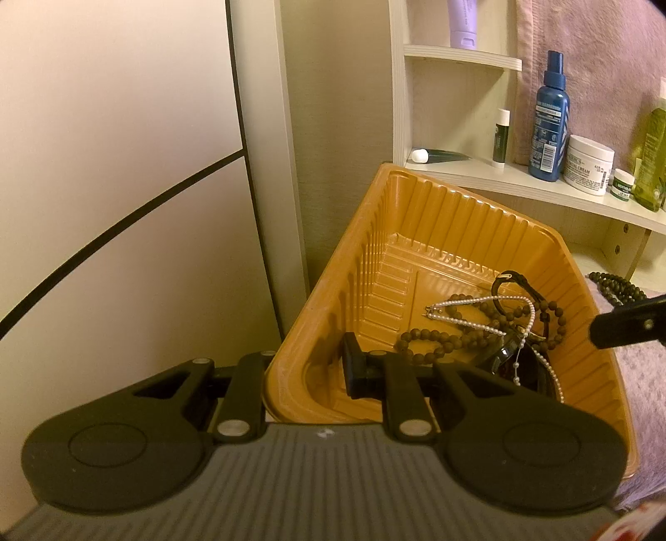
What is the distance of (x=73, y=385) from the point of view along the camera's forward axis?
0.684 feet

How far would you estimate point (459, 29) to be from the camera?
0.760 ft

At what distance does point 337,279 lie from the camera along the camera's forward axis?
0.488ft

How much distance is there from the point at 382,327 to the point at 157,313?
25.1 cm

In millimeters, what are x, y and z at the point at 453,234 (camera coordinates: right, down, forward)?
(134, -34, 309)

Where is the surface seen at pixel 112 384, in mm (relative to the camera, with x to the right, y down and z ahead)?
(-227, 125, 257)

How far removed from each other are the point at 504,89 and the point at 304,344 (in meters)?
0.386

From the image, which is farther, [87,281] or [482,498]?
[87,281]

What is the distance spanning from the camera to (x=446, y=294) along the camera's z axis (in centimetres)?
26.3

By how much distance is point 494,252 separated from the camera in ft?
0.984

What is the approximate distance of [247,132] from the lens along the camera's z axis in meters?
0.402

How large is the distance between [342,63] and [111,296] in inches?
15.38

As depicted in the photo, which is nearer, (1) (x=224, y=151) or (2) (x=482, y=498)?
(2) (x=482, y=498)

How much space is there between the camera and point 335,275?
0.151 meters

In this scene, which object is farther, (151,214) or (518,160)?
(518,160)

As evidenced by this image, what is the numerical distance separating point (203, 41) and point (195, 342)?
38.4 centimetres

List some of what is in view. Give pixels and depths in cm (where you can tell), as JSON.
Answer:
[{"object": "pearl necklace", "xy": [470, 325]}, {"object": "orange ribbed tray", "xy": [458, 196], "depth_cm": 29.2}, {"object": "brown bead bracelet", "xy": [420, 337]}, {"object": "black watch", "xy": [518, 279]}]

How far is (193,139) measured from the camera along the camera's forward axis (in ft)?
1.047
